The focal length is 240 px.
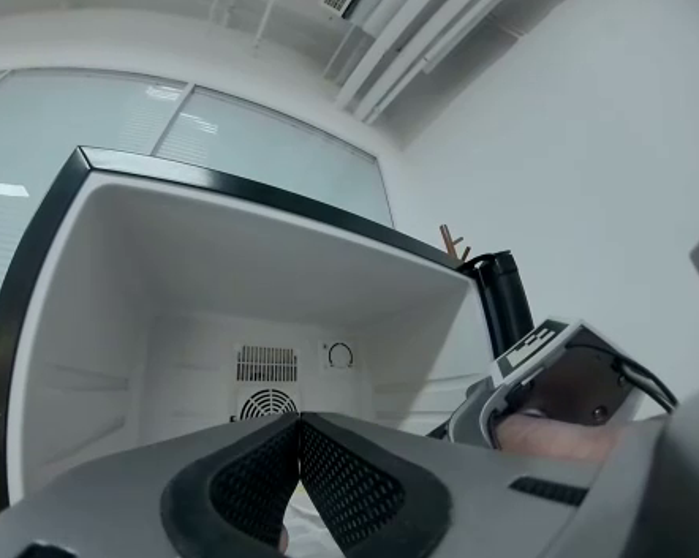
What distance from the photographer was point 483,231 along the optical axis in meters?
1.046

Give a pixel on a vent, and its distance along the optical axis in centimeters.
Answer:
[263, 365], 28.8 centimeters

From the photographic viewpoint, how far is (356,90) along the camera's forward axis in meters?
1.267

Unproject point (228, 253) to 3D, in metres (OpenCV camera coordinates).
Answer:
(-0.093, -0.021, 0.168)

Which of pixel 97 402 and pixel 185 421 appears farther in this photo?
pixel 185 421

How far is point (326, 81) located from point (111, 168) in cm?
192.0

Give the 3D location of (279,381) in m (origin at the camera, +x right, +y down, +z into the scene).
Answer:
(-0.091, 0.139, 0.292)

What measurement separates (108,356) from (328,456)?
185 mm

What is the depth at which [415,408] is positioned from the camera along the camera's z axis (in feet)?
0.967

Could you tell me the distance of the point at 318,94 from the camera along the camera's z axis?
130.2 cm

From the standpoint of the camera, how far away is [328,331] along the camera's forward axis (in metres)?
0.367

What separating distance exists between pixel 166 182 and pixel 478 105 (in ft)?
5.175

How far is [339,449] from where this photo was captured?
7.5 cm

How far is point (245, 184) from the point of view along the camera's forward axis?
0.144 meters

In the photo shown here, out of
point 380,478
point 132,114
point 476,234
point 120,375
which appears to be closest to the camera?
point 380,478

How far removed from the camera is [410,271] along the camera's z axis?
0.768 ft

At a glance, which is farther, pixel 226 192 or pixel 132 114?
pixel 132 114

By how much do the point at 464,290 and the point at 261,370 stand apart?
0.892 ft
